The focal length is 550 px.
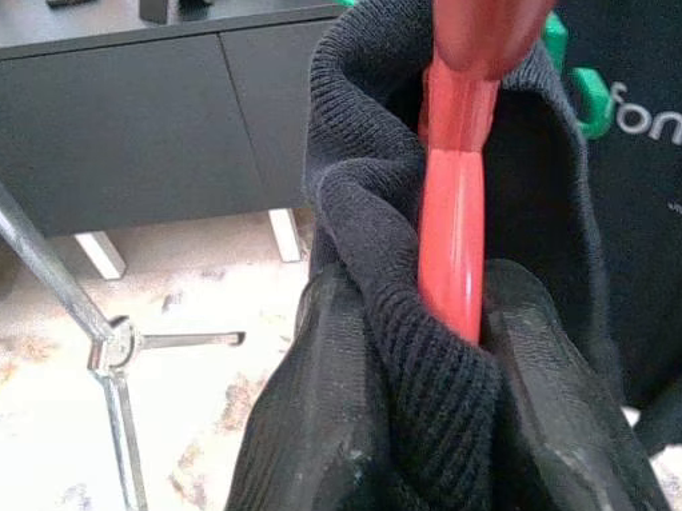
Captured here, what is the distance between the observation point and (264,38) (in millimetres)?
691

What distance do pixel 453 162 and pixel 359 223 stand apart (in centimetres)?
1.9

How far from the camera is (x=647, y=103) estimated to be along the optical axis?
0.37 meters

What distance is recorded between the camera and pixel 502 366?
62mm

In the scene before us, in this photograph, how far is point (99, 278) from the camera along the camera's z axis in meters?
1.12

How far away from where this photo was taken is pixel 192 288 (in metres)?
1.06

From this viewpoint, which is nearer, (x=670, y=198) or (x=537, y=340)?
(x=537, y=340)

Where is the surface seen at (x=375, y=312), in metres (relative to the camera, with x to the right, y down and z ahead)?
(0.004, 0.007, 0.067)

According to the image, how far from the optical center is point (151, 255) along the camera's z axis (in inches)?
45.19

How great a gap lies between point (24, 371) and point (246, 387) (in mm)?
412

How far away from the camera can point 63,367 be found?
97.8 centimetres

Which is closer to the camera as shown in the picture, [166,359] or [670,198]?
[670,198]

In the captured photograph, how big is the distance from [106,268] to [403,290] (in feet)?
3.68

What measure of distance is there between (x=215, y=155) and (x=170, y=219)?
16.4cm

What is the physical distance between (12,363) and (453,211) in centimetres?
112.9

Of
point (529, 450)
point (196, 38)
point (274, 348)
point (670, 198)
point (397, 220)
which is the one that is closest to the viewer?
point (529, 450)

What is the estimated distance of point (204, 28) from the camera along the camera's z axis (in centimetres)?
68.2

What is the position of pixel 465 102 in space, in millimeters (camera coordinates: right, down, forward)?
(16, -20, 67)

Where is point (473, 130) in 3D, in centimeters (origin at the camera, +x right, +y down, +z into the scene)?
(1.7, -1.6, 6.9)

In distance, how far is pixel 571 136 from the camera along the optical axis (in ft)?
0.29

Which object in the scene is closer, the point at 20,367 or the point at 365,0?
the point at 365,0

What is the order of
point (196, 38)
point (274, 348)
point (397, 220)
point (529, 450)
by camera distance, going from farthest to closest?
point (274, 348) → point (196, 38) → point (397, 220) → point (529, 450)

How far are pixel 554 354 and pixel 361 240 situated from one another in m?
0.03
